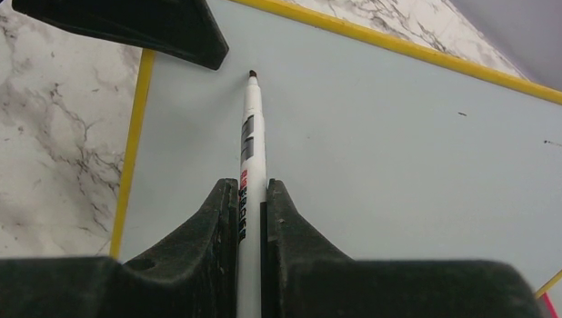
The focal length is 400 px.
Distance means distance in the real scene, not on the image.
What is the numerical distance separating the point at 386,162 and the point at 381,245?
0.251 feet

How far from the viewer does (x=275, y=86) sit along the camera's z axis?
0.672ft

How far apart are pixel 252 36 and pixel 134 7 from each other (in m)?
0.06

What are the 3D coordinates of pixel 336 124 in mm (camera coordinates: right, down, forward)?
(31, -20, 223)

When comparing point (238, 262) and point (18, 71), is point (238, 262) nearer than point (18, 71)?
Yes

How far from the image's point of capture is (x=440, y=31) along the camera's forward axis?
56.8 centimetres

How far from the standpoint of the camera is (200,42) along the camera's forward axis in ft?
0.58

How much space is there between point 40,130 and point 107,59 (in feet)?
0.32

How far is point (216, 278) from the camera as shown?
2.94 inches

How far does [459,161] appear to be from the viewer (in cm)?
24.9

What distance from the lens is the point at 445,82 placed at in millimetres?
212

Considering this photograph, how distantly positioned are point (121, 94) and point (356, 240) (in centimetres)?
27.0

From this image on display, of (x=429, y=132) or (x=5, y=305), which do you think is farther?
(x=429, y=132)

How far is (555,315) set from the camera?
45.9 cm

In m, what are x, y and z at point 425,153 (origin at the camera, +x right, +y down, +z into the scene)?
(0.088, -0.004, 0.242)

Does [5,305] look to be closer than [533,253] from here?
Yes

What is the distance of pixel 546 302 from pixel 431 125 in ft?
1.20

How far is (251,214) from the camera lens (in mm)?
125

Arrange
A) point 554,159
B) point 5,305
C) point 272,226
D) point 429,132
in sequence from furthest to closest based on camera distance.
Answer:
1. point 554,159
2. point 429,132
3. point 272,226
4. point 5,305

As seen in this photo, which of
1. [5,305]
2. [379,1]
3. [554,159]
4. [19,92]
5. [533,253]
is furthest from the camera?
[379,1]

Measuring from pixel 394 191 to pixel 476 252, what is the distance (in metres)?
0.10

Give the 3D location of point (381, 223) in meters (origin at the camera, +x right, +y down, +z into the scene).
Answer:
(0.069, 0.044, 0.276)

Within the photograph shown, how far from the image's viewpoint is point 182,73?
0.644 ft
